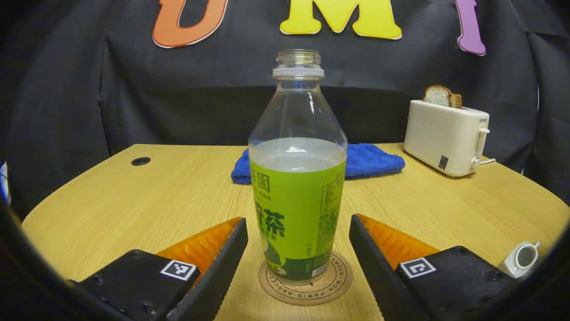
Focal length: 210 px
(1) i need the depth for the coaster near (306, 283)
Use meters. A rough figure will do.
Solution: 0.14
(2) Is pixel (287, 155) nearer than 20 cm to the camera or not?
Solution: yes
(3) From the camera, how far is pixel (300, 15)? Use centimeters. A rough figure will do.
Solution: 35
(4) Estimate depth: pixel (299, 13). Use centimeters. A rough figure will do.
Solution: 35
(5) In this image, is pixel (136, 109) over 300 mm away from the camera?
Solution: yes
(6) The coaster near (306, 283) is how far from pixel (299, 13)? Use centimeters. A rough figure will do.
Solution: 55
